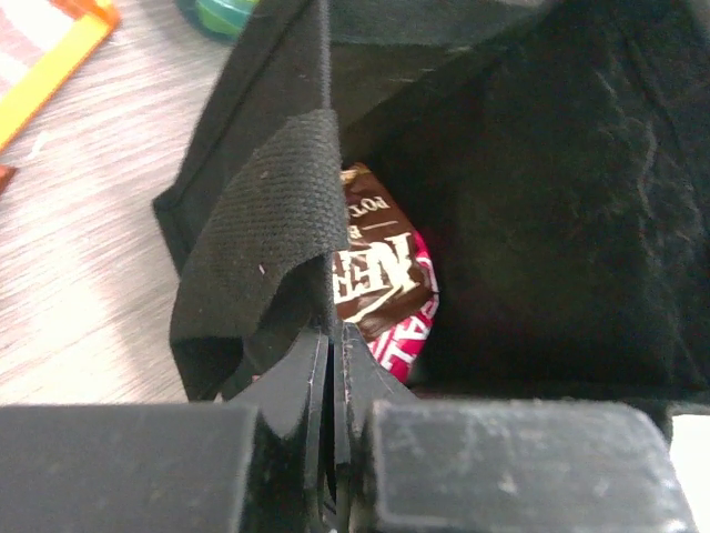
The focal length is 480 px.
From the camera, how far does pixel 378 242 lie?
1.256 feet

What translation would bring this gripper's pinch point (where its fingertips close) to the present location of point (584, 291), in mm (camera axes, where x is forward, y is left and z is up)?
(156, -152, 3)

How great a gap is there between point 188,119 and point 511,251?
29.4 centimetres

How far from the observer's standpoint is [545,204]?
327 mm

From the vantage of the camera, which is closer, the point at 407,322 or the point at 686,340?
the point at 686,340

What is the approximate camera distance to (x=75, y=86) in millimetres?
377

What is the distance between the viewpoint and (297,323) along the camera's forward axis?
15.2 cm

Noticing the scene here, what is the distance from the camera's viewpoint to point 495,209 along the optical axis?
1.169 ft

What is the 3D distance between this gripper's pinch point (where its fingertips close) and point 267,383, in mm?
60

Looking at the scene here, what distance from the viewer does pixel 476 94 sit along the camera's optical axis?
0.339m

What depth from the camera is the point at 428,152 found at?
1.280 feet

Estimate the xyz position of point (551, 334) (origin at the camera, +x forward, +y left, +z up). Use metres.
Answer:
(0.324, -0.131, -0.046)

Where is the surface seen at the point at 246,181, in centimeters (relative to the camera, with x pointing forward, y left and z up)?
(14.9, 3.4, 2.7)

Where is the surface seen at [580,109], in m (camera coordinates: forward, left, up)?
(0.297, -0.138, 0.096)

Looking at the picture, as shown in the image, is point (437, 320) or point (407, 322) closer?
point (407, 322)

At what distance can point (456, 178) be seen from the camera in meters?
0.378

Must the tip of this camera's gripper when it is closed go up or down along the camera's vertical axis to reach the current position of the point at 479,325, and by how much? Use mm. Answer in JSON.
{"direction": "down", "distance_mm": 28}

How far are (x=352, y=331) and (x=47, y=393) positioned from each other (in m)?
0.302

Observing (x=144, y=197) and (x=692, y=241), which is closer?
(x=692, y=241)

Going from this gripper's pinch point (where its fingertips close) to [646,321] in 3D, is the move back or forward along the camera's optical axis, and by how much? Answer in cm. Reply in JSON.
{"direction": "forward", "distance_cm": 12.6}

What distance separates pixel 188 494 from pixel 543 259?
0.329 metres

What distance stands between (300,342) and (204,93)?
37.9 cm

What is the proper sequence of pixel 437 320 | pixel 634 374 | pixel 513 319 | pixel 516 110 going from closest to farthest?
1. pixel 634 374
2. pixel 516 110
3. pixel 513 319
4. pixel 437 320

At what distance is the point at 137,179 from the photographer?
38.6cm

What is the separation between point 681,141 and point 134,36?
418 millimetres

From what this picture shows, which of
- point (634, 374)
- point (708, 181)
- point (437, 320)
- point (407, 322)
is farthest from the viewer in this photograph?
point (437, 320)

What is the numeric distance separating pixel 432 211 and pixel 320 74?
276mm
